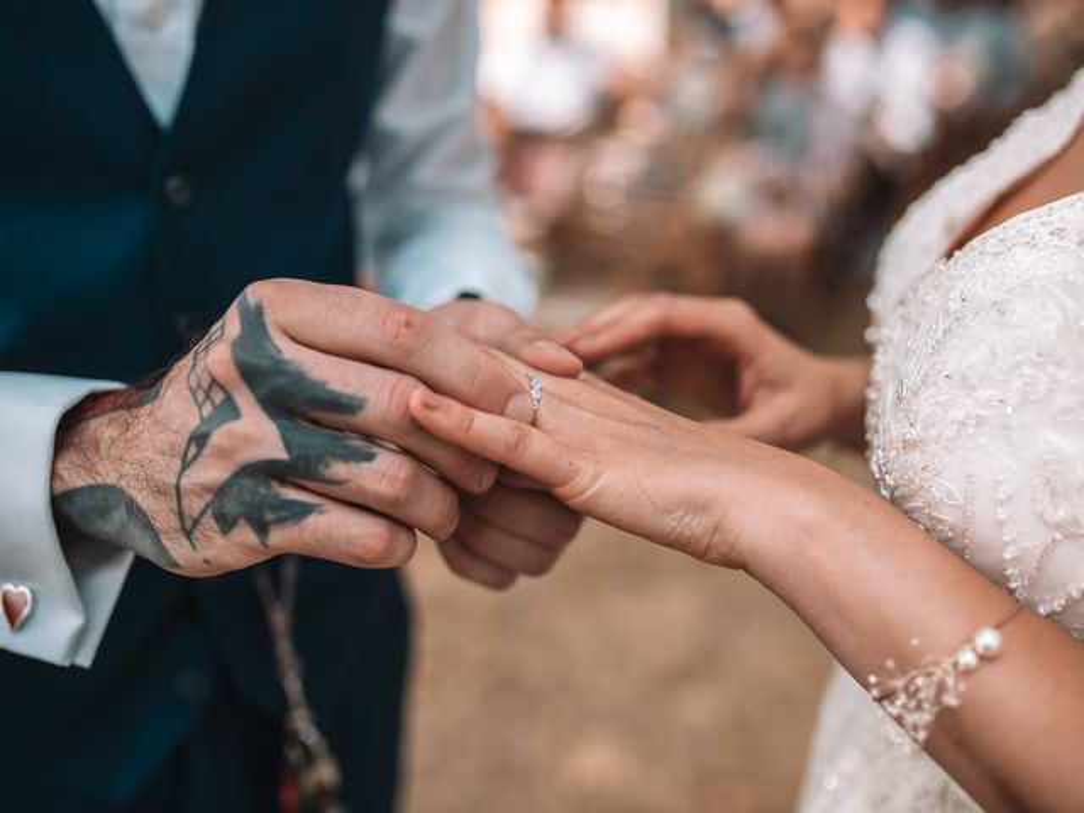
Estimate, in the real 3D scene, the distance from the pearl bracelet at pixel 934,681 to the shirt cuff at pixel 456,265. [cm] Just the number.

34.8

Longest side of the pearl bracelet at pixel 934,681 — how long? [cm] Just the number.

5.7

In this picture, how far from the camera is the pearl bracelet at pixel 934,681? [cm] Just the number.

50.1

